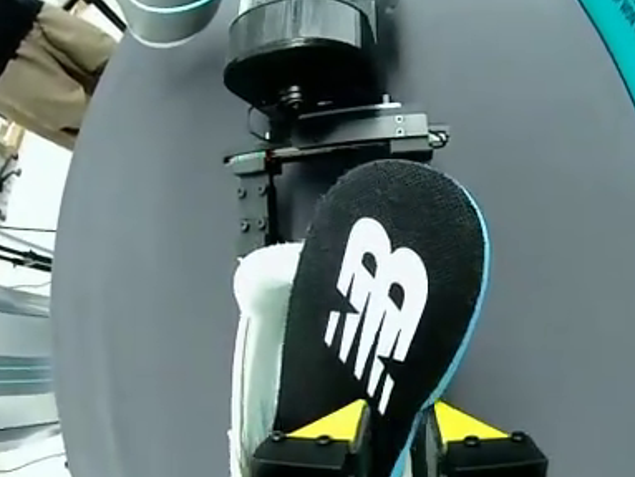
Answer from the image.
**Question:** Which one is more in the foreground, point <577, 459> or point <191, 390>?
**Answer:** point <577, 459>

**Question:** Work out how far point <557, 446> is from the camera's viewpoint. Answer in centimetres.
**Answer:** 15.5 centimeters

**Question:** How far from point <203, 272> is point <463, 401>? Answer in centimetres.
**Answer:** 21.4 centimeters

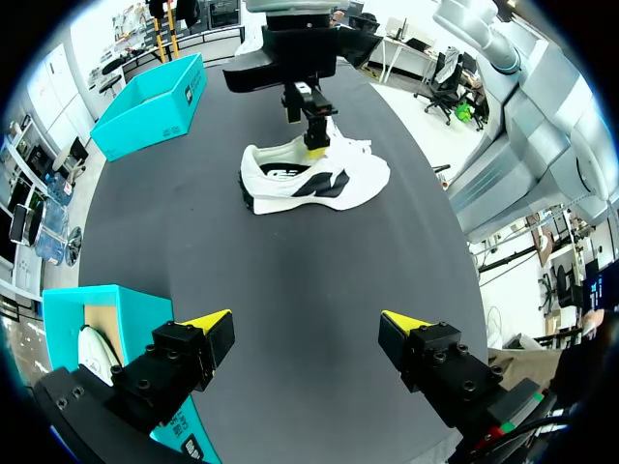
**Question:** Which one is more in the foreground, point <303, 349> or point <474, 303>?
**Answer:** point <303, 349>

**Question:** Work out how far point <371, 152> is from the camera's viewpoint. Answer in centimetres.
**Answer:** 46.5 centimeters

**Question:** How far from point <371, 152> is point <303, 349>? Answer in centimetres.
**Answer:** 46.0 centimeters

